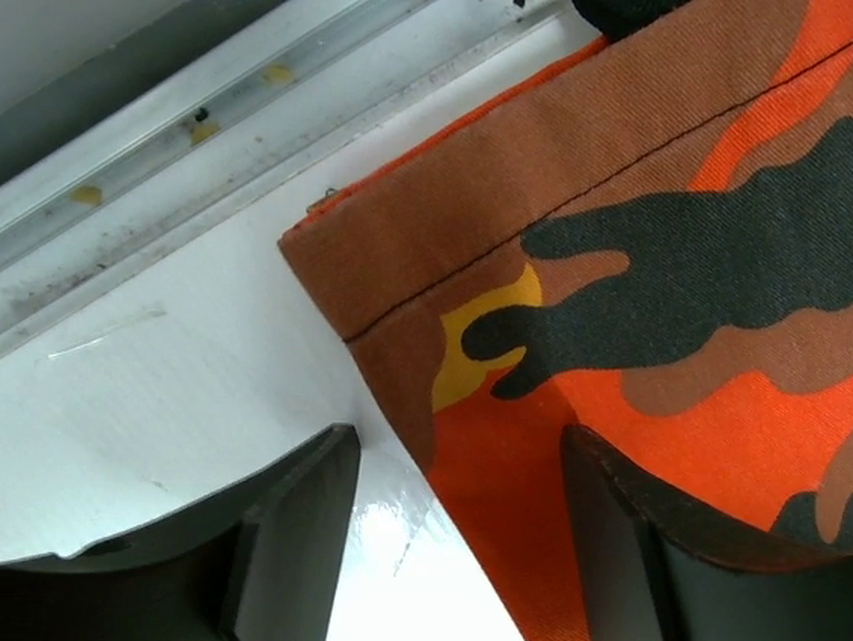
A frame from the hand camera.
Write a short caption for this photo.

Camouflage fabric between gripper jaws

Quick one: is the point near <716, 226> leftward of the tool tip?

No.

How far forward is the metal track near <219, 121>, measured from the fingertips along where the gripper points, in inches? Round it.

Roughly 4in.

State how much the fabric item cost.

Can't tell its price from the photo

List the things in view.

A piece of patterned fabric, a white surface, a metal rail, two dark gripper jaws and part of a black object at the top edge.

